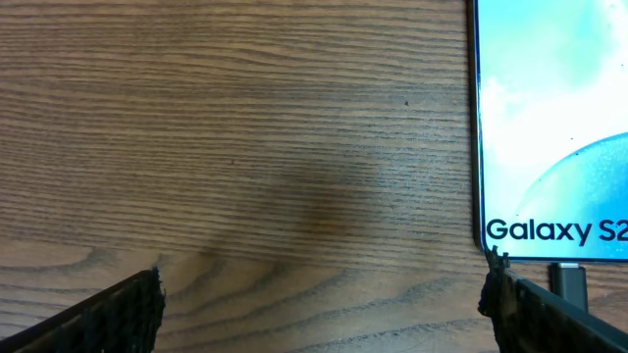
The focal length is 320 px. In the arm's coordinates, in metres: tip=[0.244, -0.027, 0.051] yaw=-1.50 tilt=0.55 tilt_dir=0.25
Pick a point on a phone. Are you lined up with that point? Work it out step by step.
Phone: pixel (548, 62)
Going straight down, the gripper lands at: (326, 256)
Gap right in the image ≈ 0.101 m
Gap up in the image ≈ 0.090 m
Image right, in the arm's axes = (cos(yaw), sin(yaw)) = (cos(-1.50), sin(-1.50)) = (0.071, -0.997)
Image up, in the arm's axes = (-sin(yaw), cos(yaw)) = (0.997, 0.071)
Move = gap right * image right + gap up * image up = 0.101 * (0.071, -0.997) + 0.090 * (0.997, 0.071) = (0.097, -0.094) m
New position = tip + move = (0.244, -0.027) + (0.097, -0.094) = (0.341, -0.121) m
Length of the move = sqrt(0.097^2 + (-0.094)^2) = 0.135 m
Lined up (within 0.02 m)? 0.135 >= 0.02, so no
